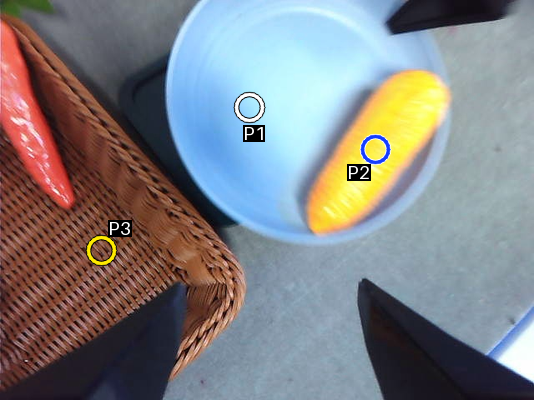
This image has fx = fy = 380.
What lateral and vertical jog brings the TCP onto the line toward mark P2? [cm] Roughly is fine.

right: 7 and up: 1

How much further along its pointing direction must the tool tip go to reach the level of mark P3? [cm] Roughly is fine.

17

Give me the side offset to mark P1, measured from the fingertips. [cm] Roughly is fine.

left: 2

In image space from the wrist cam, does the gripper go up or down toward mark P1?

up

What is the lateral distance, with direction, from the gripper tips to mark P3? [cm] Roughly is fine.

left: 14

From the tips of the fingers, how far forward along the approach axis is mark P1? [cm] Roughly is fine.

21

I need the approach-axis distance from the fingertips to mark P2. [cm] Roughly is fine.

17

